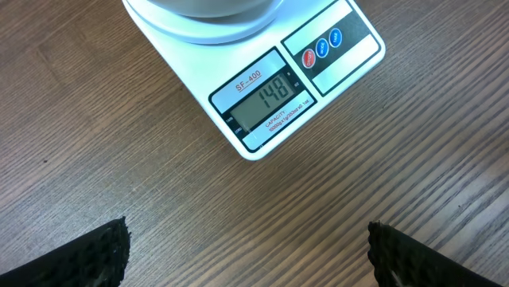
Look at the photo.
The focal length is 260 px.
the scale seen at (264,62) fingertip range - 143 millimeters
